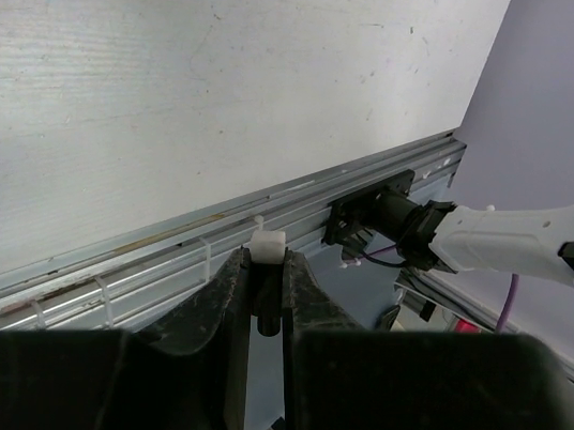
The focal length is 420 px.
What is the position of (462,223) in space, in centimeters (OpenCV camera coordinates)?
(19.3, 0.9, 46.3)

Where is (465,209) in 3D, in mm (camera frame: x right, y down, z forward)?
(203, -7, 478)

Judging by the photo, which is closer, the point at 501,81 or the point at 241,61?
the point at 241,61

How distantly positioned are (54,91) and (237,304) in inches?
7.88

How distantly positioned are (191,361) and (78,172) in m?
0.256

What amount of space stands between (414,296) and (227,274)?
109.5 centimetres

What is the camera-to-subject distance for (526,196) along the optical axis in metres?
0.741

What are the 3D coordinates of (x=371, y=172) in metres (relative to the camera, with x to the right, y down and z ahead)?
(0.115, -0.058, 0.577)

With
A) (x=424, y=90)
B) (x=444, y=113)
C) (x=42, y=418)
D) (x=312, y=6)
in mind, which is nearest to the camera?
(x=42, y=418)

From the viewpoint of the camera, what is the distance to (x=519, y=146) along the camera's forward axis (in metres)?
0.721

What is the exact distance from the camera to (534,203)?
73.5 cm

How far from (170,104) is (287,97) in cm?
12.0

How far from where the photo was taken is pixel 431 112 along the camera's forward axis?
24.24 inches

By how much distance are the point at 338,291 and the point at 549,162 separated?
414mm

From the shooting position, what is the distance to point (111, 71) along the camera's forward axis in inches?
9.79

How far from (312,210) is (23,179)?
0.327 meters

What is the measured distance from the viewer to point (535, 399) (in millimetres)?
31

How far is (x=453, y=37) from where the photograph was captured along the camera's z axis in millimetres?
549

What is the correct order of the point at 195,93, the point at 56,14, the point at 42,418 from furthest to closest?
the point at 195,93, the point at 56,14, the point at 42,418

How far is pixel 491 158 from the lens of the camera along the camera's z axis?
2.500ft

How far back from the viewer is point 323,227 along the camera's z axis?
55.4 centimetres

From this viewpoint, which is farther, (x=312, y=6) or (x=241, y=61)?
(x=312, y=6)

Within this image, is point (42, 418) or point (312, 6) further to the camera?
point (312, 6)
